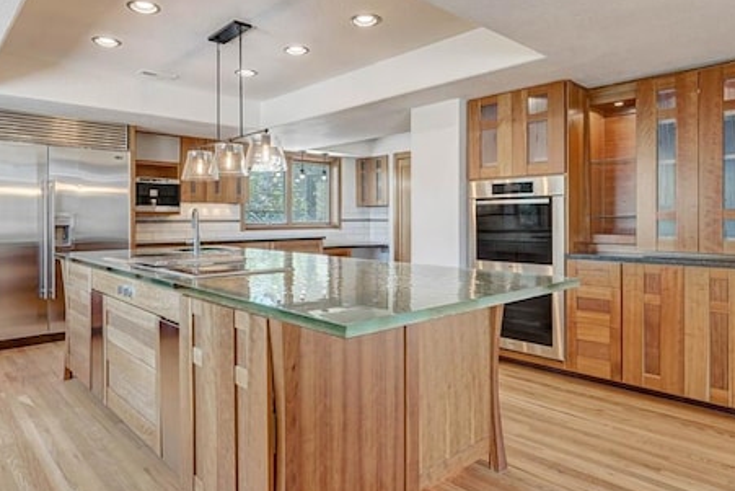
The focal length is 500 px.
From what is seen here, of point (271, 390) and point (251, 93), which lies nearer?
point (271, 390)

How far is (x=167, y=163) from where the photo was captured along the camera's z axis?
5372 millimetres

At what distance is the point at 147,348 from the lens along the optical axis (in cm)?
233

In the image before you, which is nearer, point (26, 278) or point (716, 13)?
point (716, 13)

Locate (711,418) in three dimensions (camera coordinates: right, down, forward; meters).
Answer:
(2.04, 1.03, 3.19)

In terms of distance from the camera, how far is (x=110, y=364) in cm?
273

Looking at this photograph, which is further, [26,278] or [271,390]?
[26,278]

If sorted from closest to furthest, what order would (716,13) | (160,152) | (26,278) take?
(716,13)
(26,278)
(160,152)

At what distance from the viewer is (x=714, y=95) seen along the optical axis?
134 inches

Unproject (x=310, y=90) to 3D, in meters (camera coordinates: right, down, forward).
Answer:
(-0.56, -1.48, 4.66)

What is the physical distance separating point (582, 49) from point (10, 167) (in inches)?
183

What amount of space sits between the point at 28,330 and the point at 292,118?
3.19 metres

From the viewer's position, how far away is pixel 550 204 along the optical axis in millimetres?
3865

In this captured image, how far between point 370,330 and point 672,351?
2961 mm

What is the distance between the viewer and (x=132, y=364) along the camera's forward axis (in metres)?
2.47

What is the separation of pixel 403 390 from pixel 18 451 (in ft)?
6.53

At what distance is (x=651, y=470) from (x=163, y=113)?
446 cm

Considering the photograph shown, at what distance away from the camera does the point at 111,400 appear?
8.93ft

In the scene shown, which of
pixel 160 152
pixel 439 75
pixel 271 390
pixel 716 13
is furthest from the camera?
pixel 160 152

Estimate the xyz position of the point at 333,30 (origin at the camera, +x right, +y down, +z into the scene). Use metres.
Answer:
(-0.24, -1.44, 3.27)

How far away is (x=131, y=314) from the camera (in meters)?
2.46

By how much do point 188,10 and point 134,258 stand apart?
153 centimetres

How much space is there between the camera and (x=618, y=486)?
7.60ft
